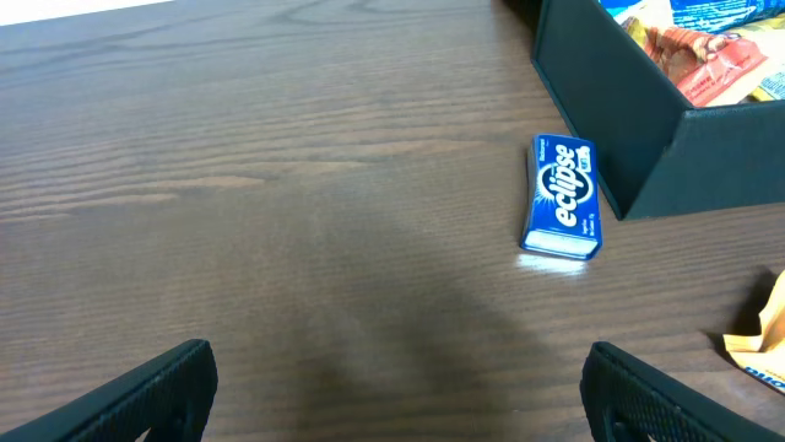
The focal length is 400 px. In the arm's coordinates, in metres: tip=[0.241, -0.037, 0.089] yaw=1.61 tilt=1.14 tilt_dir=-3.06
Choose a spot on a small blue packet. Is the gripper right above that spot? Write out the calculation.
Small blue packet: at (562, 232)
Going straight down, the gripper lands: below the picture
Offset right in the picture ≈ 0.083 m
Offset up in the picture ≈ 0.094 m
Picture right, in the arm's axes = (cos(yaw), sin(yaw)) = (cos(1.61), sin(1.61)) = (-0.039, 0.999)
Picture up, in the arm's axes = (-sin(yaw), cos(yaw)) = (-0.999, -0.039)
Move = offset right × picture right + offset up × picture up = 0.083 × (-0.039, 0.999) + 0.094 × (-0.999, -0.039) = (-0.097, 0.079) m
New position = tip + move = (0.241, -0.037) + (-0.097, 0.079) = (0.144, 0.042) m
Distance to move = √((-0.097)² + 0.079²) = 0.125 m
Lined up (within 0.02 m)? 0.125 ≥ 0.02, so no
